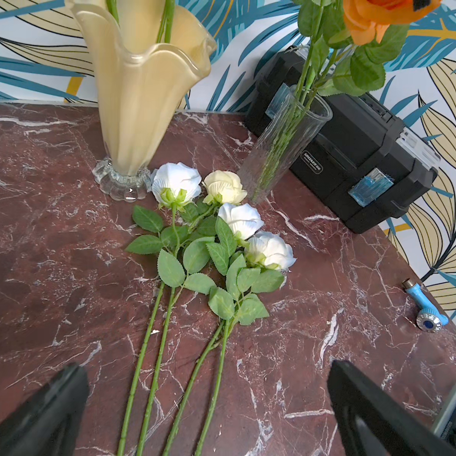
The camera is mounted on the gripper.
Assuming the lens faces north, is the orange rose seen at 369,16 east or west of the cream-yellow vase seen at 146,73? east
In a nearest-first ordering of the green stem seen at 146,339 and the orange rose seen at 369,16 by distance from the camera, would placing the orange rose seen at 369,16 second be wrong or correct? wrong
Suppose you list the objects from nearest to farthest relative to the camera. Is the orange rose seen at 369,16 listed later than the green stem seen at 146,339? no
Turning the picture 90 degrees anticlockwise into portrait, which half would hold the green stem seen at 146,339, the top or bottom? bottom
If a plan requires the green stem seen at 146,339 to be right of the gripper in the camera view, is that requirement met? no
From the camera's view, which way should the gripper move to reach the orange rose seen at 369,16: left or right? right
